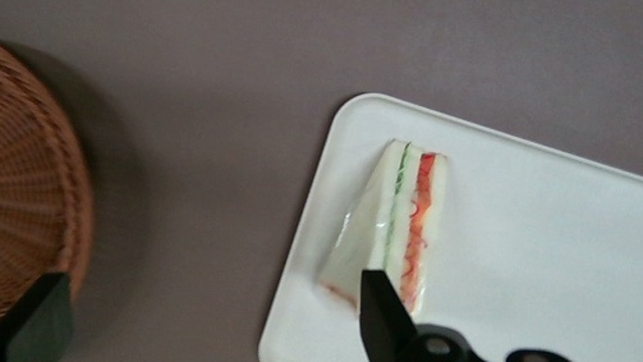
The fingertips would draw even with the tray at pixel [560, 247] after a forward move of 23 centimeters.
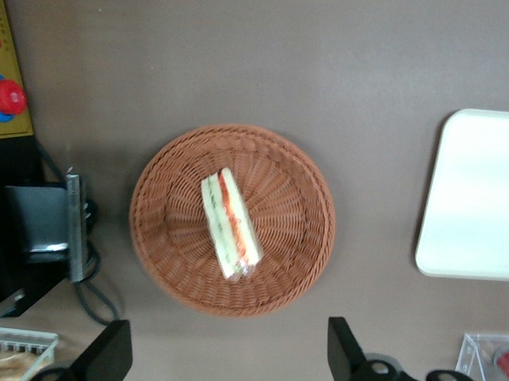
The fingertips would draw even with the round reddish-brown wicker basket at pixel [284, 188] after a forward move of 35 centimeters.
